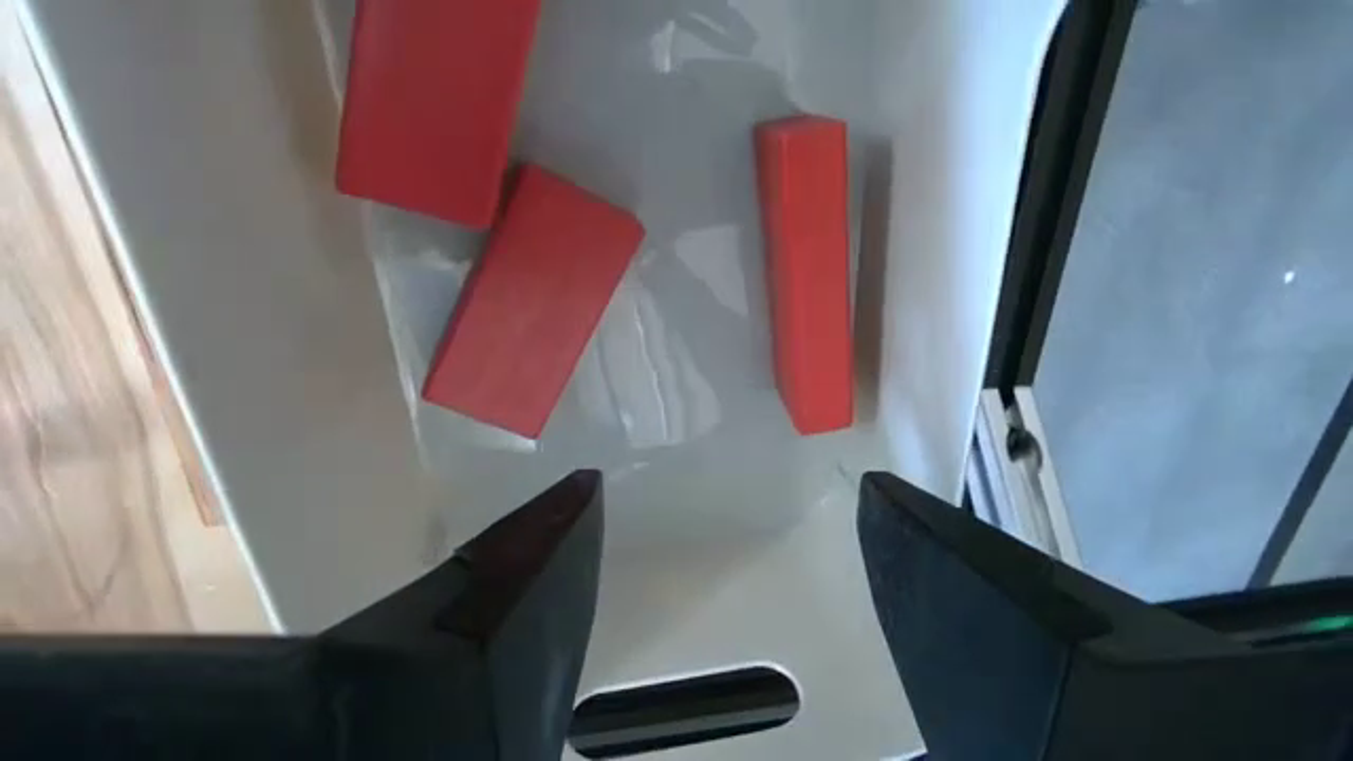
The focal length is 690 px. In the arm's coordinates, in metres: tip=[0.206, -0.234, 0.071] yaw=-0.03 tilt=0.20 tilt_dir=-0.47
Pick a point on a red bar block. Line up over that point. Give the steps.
Red bar block: pixel (565, 239)
Spot straight below the gripper: (662, 328)
Offset right in the picture ≈ -0.024 m
Offset up in the picture ≈ 0.028 m
Picture right, in the arm's axes = (cos(yaw), sin(yaw)) = (cos(-0.03), sin(-0.03)) = (1.000, -0.030)
Picture up, in the arm's axes = (-sin(yaw), cos(yaw)) = (0.030, 1.000)
Move = offset right × picture right + offset up × picture up = -0.024 × (1.000, -0.030) + 0.028 × (0.030, 1.000) = (-0.023, 0.029) m
Target = tip + move = (0.206, -0.234) + (-0.023, 0.029) = (0.183, -0.205) m
Length of the move = √((-0.023)² + 0.029²) = 0.037 m
Lined up before moving (within 0.02 m)? 0.037 ≥ 0.02, so no
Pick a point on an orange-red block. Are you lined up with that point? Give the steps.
Orange-red block: pixel (438, 49)
Spot straight below the gripper: (662, 328)
Offset right in the picture ≈ -0.044 m
Offset up in the picture ≈ 0.067 m
Picture right, in the arm's axes = (cos(yaw), sin(yaw)) = (cos(-0.03), sin(-0.03)) = (1.000, -0.030)
Picture up, in the arm's axes = (-sin(yaw), cos(yaw)) = (0.030, 1.000)
Move = offset right × picture right + offset up × picture up = -0.044 × (1.000, -0.030) + 0.067 × (0.030, 1.000) = (-0.042, 0.068) m
Target = tip + move = (0.206, -0.234) + (-0.042, 0.068) = (0.164, -0.166) m
Length of the move = √((-0.042)² + 0.068²) = 0.080 m
Lined up (within 0.02 m)? 0.080 ≥ 0.02, so no
